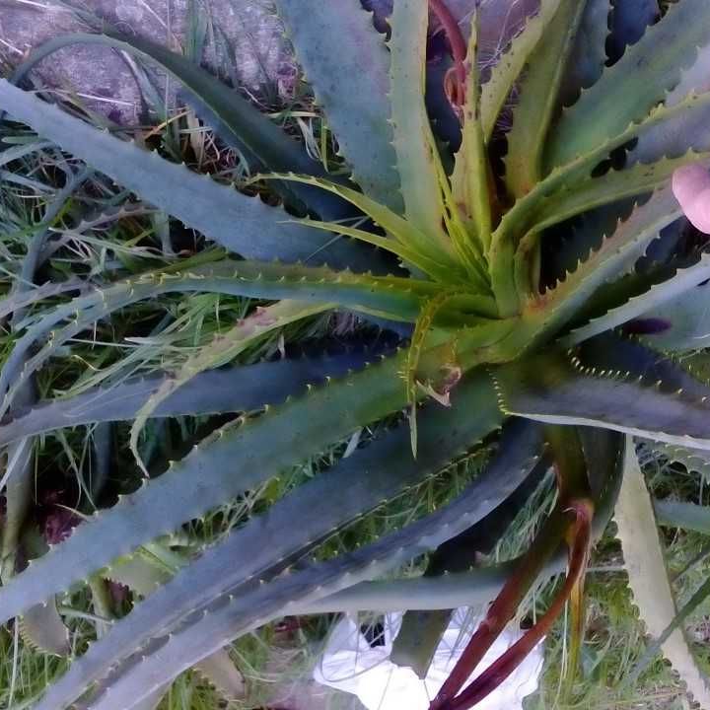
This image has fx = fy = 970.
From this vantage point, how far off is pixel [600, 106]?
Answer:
59.5 cm.
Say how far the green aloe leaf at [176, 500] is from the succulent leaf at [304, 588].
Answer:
10.6 cm.
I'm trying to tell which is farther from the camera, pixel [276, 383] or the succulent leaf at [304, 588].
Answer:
Pixel [276, 383].
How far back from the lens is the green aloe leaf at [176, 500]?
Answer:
60.2 cm.
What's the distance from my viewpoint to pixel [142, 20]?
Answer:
66.9 cm.
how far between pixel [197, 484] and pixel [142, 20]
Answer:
32.0 cm.
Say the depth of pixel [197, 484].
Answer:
60.2 cm.
